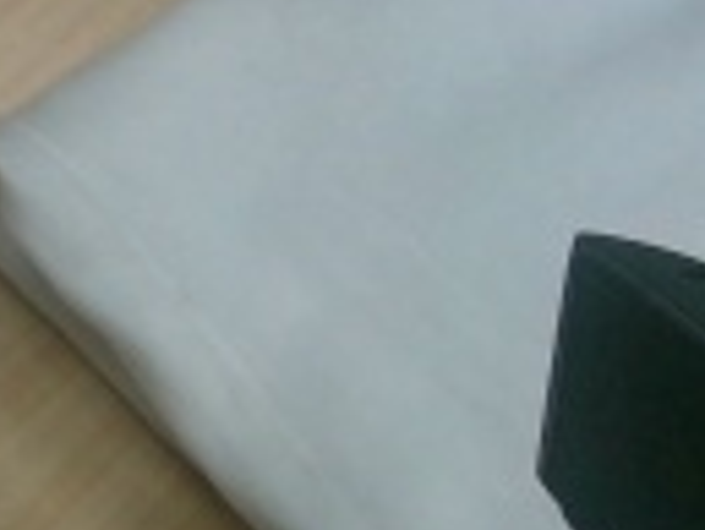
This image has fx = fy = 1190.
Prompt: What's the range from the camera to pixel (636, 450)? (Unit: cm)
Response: Somewhere near 9.4 cm.

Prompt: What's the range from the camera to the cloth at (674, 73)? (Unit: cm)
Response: Somewhere near 21.0 cm.

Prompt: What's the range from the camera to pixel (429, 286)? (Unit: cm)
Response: Somewhere near 17.0 cm.

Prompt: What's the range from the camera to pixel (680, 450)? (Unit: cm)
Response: Somewhere near 8.9 cm.

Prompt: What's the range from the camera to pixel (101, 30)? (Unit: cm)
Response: Somewhere near 19.3 cm.

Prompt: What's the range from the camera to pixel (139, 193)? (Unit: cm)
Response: Somewhere near 15.7 cm.

